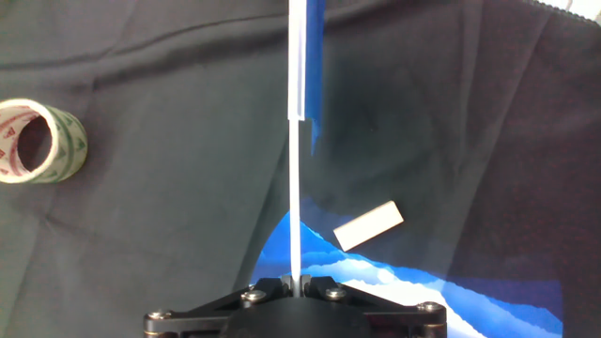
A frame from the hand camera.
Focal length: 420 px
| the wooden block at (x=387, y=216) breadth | 2.7 cm |
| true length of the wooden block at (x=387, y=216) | 7.4 cm |
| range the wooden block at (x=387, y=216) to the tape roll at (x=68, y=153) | 34.4 cm |
